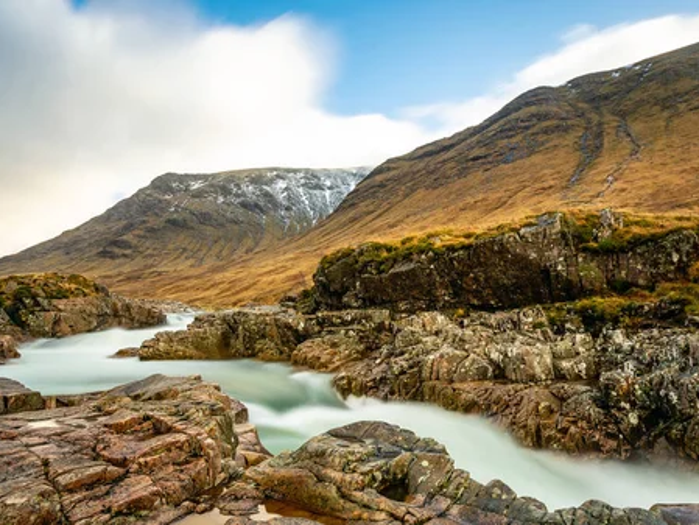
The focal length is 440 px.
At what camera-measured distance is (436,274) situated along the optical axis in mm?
38327

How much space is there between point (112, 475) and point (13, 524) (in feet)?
8.36

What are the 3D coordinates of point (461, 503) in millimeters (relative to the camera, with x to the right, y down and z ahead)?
(3322, 7124, 12765)

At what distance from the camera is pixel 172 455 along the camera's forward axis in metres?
14.2

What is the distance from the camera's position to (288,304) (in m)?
56.0

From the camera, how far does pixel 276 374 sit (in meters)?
36.2

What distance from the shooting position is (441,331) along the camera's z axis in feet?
106

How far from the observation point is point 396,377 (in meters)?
28.7

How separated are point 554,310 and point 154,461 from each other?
27.4 m

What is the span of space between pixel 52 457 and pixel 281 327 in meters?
29.2

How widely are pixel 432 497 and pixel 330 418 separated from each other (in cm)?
1481

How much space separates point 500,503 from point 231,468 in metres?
8.94

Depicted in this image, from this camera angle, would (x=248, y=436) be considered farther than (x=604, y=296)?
No

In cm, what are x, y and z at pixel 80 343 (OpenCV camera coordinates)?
(-3066, 928, 5066)

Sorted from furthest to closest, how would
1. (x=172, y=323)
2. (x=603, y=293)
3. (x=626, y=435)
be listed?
(x=172, y=323)
(x=603, y=293)
(x=626, y=435)

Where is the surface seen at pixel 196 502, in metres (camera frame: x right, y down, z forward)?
(-4.52, 7.15, 13.11)

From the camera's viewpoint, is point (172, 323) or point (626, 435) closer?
point (626, 435)

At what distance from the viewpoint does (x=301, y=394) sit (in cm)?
3168

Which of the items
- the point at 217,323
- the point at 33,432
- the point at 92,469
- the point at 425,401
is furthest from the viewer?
the point at 217,323

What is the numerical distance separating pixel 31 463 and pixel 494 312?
3072cm

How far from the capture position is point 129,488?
1266cm

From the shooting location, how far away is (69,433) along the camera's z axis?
603 inches

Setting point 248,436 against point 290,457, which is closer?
point 290,457
